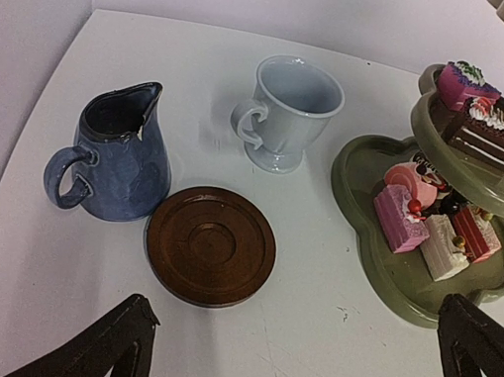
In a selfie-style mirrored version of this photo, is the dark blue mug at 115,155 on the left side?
no
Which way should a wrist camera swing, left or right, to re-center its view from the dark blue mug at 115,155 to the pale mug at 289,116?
right
